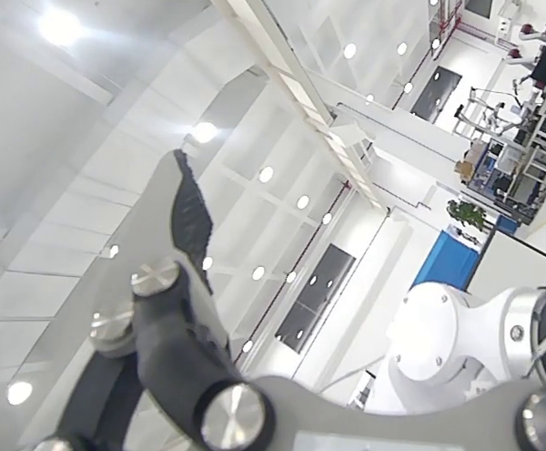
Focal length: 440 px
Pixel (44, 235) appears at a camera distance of 391.8 cm.
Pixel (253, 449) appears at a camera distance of 7.8 cm.
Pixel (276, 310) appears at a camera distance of 762.7 cm.
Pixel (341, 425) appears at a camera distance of 7.8 cm.
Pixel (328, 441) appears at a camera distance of 7.6 cm.
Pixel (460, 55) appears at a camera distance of 656.8 cm.
